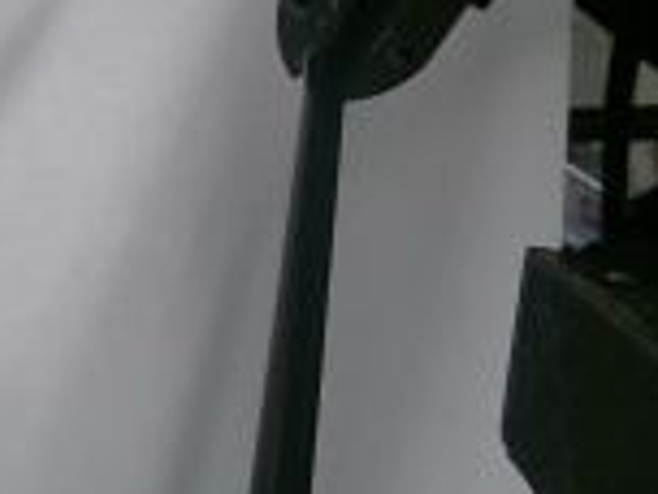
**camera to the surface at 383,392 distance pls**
Approximately 21.7 cm.

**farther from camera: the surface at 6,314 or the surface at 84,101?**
That's the surface at 84,101.

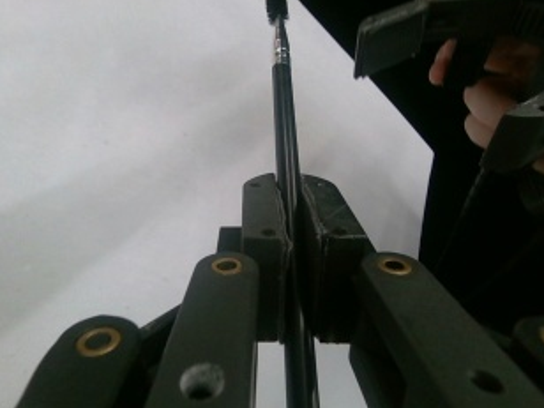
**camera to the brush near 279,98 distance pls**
Approximately 10.7 cm.

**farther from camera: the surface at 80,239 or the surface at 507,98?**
That's the surface at 507,98.

